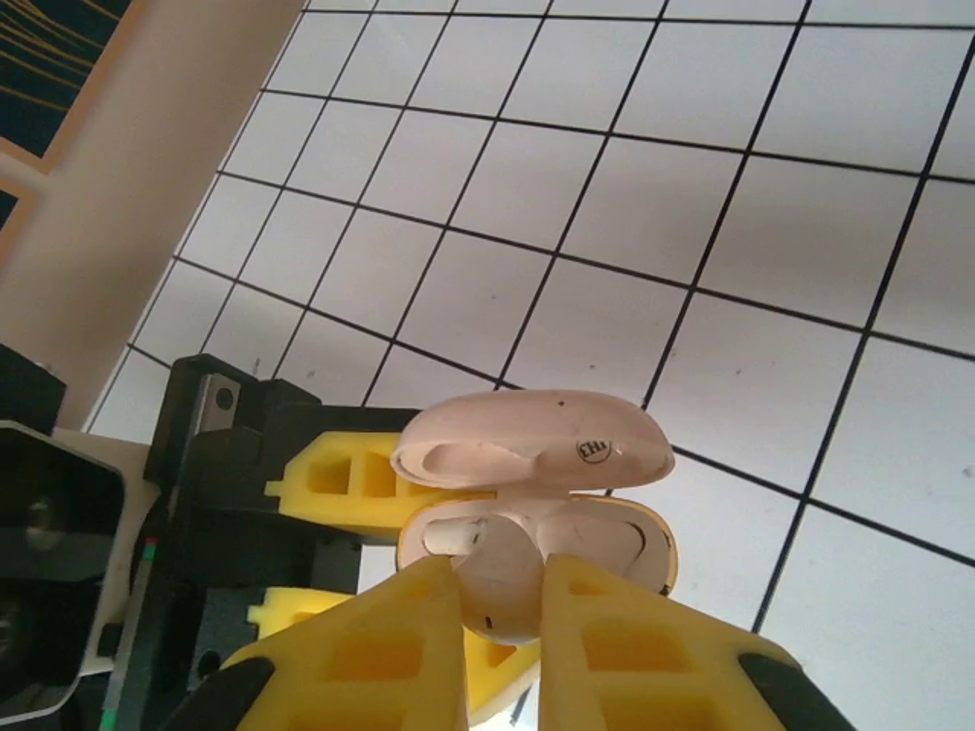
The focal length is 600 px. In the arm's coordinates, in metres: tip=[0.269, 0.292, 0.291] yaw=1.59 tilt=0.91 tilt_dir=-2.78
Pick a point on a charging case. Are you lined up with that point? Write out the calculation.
Charging case: pixel (533, 488)
Where the gripper would land if it went straight down: (500, 593)
Gap right in the picture: about -0.002 m
Gap up in the picture: about 0.020 m
Picture right, in the arm's axes = (cos(yaw), sin(yaw)) = (cos(1.59), sin(1.59)) = (-0.019, 1.000)
Picture up, in the arm's axes = (-sin(yaw), cos(yaw)) = (-1.000, -0.019)
Move = gap right * picture right + gap up * picture up = -0.002 * (-0.019, 1.000) + 0.020 * (-1.000, -0.019) = (-0.020, -0.002) m
Goal = tip + move = (0.269, 0.292) + (-0.020, -0.002) = (0.249, 0.290) m
Length of the move = sqrt((-0.020)^2 + (-0.002)^2) = 0.02010 m
Lined up (within 0.02 m)? 0.02010 >= 0.02, so no
